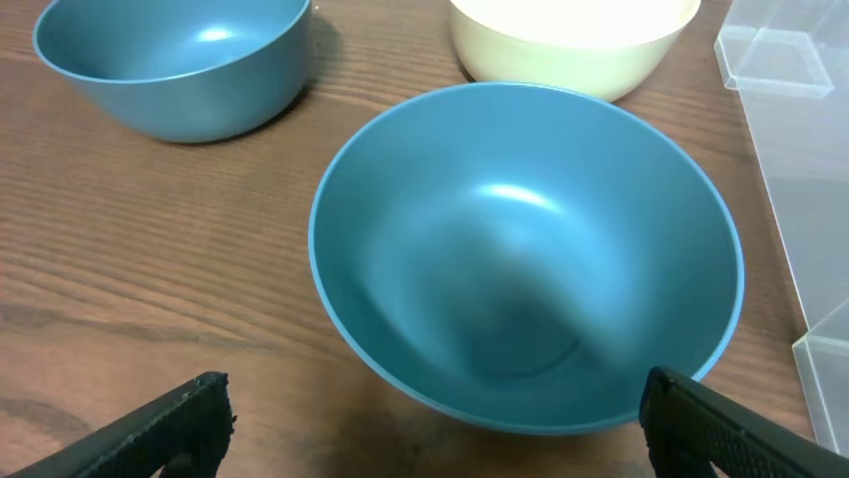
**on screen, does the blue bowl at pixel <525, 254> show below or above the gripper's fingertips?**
In the image, the blue bowl at pixel <525, 254> is above the gripper's fingertips.

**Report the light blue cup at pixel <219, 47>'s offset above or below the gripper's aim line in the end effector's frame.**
The up/down offset of the light blue cup at pixel <219, 47> from the tool axis, in the gripper's own frame, is 2.3 inches up.

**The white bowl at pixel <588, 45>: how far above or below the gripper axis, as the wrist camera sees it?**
The white bowl at pixel <588, 45> is 2.5 inches up.

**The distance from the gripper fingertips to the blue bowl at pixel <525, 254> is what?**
Looks like 5.8 inches.

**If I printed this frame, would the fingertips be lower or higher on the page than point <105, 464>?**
In the frame, the fingertips appear higher than point <105, 464>.

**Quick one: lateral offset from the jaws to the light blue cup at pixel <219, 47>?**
6.7 inches left.

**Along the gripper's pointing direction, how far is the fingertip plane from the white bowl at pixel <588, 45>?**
Around 7.5 inches to go.

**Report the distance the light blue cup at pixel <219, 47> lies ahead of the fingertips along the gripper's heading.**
12.2 inches from the fingertips.

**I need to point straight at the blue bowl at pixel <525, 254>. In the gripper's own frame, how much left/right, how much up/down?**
The alignment correction needed for the blue bowl at pixel <525, 254> in the gripper's own frame is 2.1 inches right and 1.4 inches down.

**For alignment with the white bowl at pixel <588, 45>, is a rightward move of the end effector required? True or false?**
true

